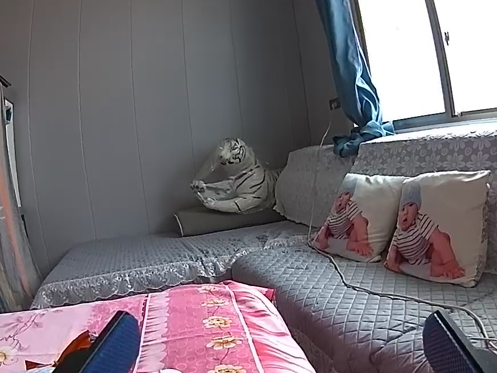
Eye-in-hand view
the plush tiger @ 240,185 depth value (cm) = 238.1
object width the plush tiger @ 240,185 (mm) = 527
